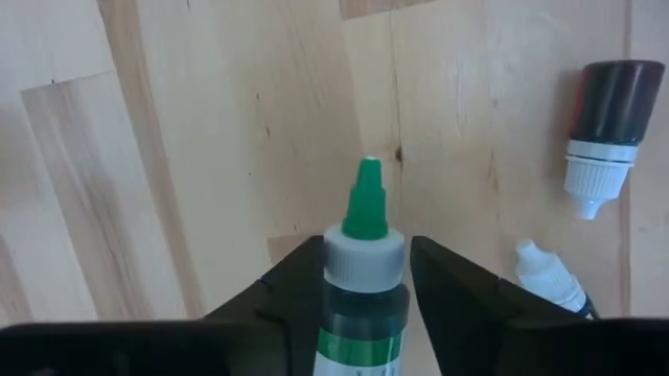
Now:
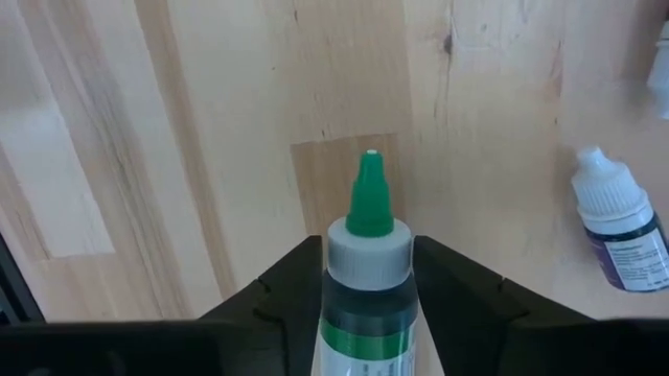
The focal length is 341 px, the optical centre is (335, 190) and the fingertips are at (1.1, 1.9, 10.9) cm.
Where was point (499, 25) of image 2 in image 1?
[440, 137]
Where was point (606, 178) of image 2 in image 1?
[542, 268]
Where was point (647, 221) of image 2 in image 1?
[581, 306]
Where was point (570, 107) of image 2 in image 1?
[507, 204]
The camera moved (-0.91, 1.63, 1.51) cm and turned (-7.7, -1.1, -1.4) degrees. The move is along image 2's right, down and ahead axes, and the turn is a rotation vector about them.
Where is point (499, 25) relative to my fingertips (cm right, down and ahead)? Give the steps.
In image 1: (440, 137)
Lens distortion: small
Corrected for the turn = (440, 137) rotated by (7.7, 1.1, 1.4) degrees = (452, 91)
Disparity in y = 91 - 25 = 66 px
Pixels from centre = 91 - 190 = -99 px
Depth = (focal length × move down - pixels from centre × move ahead) / disparity = (341 × 1.63 - (-99) × 1.51) / 66 = (555.83 - (-149.49)) / 66 = 705.32 / 66 = 10.7 cm
Right of the camera = (x - centre x) × depth / focal length = (499 - 335) × 10.7 / 341 = 5.1 cm
Down from the camera = (y - centre y) × depth / focal length = (25 - 190) × 10.7 / 341 = -5.2 cm
From the fingertips = (right, down, depth) - fingertips = (5.1, -5.2, 10.7) - (1.1, 1.9, 10.9) = (4.0, -7.1, -0.2) cm
Between the fingers? no
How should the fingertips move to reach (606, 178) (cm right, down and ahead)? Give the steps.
In image 1: (542, 268)
Lens distortion: small
Corrected for the turn = (542, 268) rotated by (7.7, 1.1, 1.4) degrees = (545, 227)
Disparity in x = 545 - 606 = -61 px
Pixels from centre = 545 - 335 = 210 px
Depth = (focal length × move right - pixels from centre × move ahead) / disparity = (341 × (-0.91) - 210 × 1.51) / (-61) = (-310.31 - 317.1) / (-61) = -627.41 / (-61) = 10.3 cm
Right of the camera = (x - centre x) × depth / focal length = (606 - 335) × 10.3 / 341 = 8.2 cm
Down from the camera = (y - centre y) × depth / focal length = (178 - 190) × 10.3 / 341 = -0.4 cm
From the fingertips = (right, down, depth) - fingertips = (8.2, -0.4, 10.3) - (1.1, 1.9, 10.9) = (7.1, -2.3, -0.6) cm
Between the fingers? no
